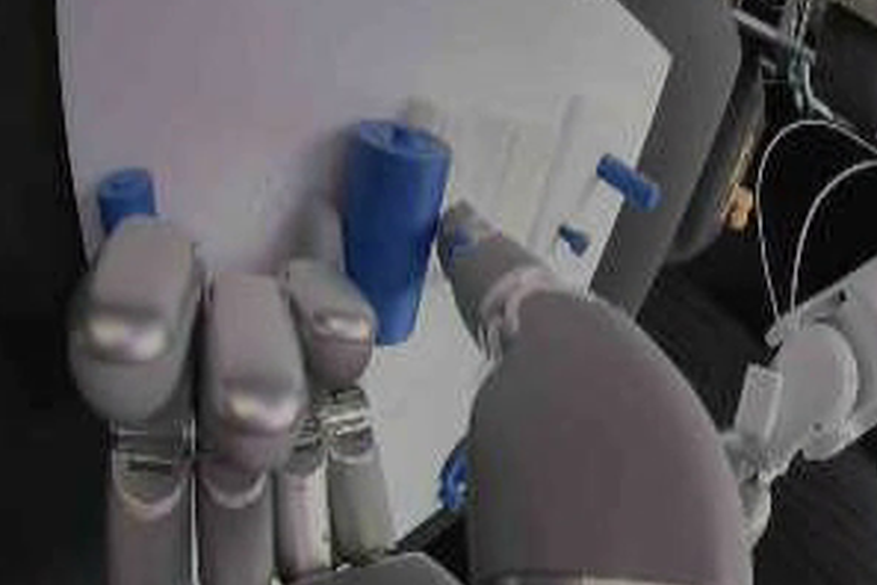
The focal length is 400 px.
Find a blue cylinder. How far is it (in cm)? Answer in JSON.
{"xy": [394, 181], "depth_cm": 11.1}
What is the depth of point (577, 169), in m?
0.223
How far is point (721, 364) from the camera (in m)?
1.635
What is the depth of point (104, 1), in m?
0.063
